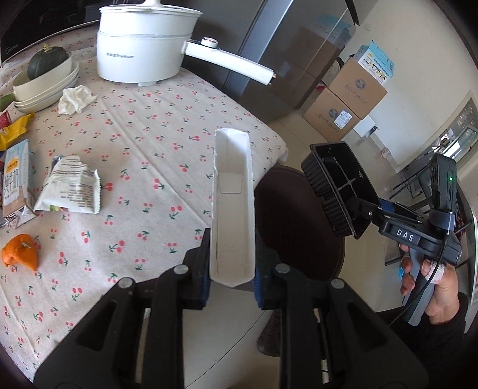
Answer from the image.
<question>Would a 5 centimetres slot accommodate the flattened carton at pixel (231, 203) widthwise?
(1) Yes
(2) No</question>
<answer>1</answer>
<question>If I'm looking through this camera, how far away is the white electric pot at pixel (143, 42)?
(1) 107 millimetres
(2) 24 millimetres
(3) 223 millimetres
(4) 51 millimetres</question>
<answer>3</answer>
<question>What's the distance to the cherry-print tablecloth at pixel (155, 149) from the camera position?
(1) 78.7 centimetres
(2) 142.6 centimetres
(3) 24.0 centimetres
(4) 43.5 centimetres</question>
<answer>3</answer>
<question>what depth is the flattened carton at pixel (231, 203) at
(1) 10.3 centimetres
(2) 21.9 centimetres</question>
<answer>1</answer>
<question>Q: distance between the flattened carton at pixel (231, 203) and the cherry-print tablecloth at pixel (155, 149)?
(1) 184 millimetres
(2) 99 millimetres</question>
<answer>1</answer>
